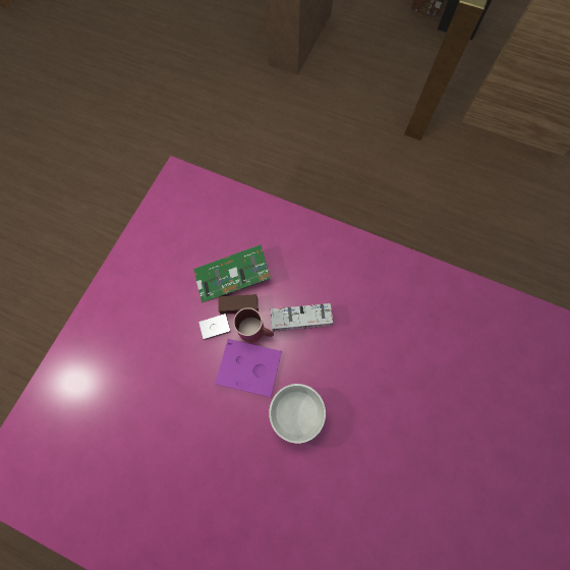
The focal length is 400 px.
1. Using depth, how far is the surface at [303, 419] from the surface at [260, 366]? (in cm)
19.4
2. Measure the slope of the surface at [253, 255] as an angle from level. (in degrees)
12
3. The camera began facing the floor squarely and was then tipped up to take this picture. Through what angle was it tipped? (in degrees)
18
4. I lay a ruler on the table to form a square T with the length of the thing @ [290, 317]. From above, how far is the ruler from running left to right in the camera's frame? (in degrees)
86
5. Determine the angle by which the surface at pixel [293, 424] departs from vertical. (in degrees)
90
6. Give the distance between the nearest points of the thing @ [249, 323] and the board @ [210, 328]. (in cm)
2.1
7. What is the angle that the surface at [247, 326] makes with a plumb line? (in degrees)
89
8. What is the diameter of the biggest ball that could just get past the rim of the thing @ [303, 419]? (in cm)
14.3
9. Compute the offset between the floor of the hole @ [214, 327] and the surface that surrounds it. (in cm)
1.0
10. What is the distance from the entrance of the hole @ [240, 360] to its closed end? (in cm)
0.7
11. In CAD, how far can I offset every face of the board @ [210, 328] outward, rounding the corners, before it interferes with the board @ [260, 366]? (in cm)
1.8
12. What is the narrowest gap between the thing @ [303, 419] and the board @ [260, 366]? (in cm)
1.7
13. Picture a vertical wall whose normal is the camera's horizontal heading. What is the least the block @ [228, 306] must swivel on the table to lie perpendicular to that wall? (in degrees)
87
